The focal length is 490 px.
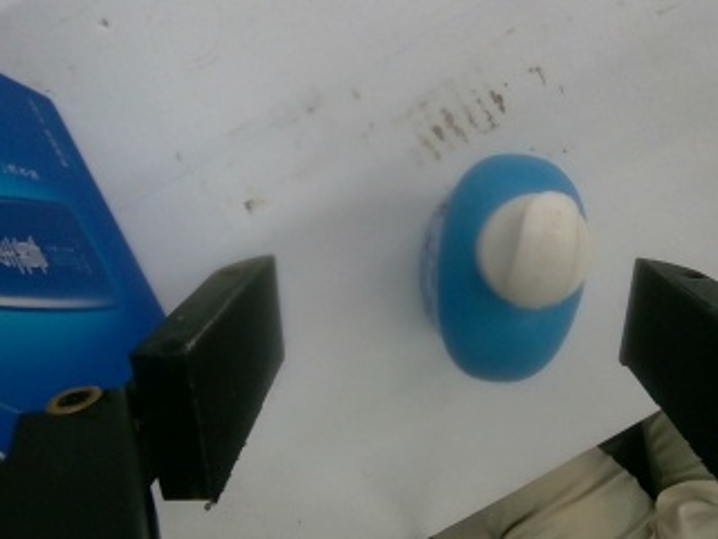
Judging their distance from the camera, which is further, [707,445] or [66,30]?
[66,30]

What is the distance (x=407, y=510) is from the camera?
0.326 meters

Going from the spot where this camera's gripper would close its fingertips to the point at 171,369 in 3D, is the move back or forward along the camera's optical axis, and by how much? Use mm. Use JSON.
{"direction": "back", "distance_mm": 40}

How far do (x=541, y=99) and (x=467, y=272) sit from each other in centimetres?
21.5

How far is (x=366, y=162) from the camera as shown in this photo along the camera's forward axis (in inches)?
12.78

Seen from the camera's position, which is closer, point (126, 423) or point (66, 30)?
point (126, 423)

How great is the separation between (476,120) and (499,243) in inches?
8.25

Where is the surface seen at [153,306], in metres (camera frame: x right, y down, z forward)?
(-0.133, 0.024, 0.328)

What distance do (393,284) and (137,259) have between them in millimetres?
172

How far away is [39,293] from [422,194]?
0.217m

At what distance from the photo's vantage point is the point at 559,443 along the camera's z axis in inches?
12.48

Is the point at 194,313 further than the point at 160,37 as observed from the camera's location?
No

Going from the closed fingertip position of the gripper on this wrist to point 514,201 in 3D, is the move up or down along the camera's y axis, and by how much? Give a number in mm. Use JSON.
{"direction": "up", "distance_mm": 26}

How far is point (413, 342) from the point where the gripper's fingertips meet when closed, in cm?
21.8

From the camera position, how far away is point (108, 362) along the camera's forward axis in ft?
0.842

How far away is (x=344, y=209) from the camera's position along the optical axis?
0.326m

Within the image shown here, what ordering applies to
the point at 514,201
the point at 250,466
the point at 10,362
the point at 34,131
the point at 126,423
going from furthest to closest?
the point at 250,466 → the point at 34,131 → the point at 10,362 → the point at 514,201 → the point at 126,423

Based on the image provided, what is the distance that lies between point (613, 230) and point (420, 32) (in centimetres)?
18.5

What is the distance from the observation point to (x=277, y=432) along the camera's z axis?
0.332 meters

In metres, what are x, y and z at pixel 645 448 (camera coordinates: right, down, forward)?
(0.319, 0.199, 0.512)

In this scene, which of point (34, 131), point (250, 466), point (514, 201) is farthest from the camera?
point (250, 466)

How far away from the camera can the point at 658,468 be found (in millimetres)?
481

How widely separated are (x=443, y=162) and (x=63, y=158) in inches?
9.38

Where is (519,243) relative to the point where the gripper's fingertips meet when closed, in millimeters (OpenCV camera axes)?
(23, -13, 17)

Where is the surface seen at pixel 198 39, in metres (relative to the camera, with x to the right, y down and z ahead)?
(-0.106, -0.153, 0.333)

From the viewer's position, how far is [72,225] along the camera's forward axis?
289mm

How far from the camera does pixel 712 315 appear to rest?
72 mm
